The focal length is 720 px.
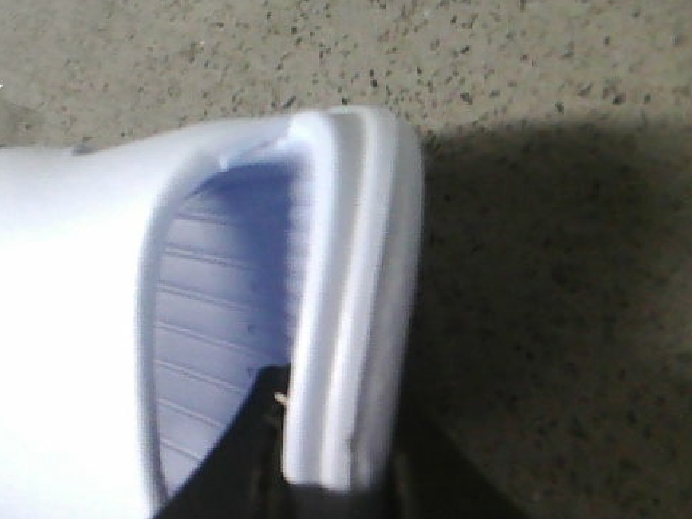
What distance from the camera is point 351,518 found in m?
0.086

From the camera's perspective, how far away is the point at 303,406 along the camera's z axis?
0.086 meters

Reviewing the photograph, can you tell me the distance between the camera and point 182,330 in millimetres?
161

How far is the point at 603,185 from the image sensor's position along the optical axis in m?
0.155

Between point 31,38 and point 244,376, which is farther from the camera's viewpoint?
point 31,38

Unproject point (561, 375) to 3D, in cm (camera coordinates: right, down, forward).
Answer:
(4.5, 2.4, 15.4)

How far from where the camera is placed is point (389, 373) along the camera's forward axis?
3.54 inches

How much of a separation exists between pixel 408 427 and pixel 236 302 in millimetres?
71

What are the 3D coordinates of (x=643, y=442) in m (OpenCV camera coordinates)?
(0.056, 0.034, 0.141)

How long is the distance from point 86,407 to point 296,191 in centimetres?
5.3

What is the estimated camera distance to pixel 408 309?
0.094m

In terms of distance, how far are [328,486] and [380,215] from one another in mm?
33

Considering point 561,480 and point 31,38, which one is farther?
point 31,38

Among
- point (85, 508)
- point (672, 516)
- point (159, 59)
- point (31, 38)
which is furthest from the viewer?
point (31, 38)

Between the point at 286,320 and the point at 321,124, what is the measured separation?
5.9 cm

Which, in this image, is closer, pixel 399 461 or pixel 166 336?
pixel 399 461

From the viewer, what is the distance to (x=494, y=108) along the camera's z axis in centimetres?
17.6

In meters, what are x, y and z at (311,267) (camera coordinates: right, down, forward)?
(-0.004, 0.001, 0.090)

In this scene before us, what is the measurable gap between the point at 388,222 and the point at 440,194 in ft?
0.308

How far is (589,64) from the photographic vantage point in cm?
16.2

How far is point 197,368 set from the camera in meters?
0.159

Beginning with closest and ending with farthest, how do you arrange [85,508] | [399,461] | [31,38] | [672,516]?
1. [399,461]
2. [85,508]
3. [672,516]
4. [31,38]

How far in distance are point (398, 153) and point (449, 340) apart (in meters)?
0.085
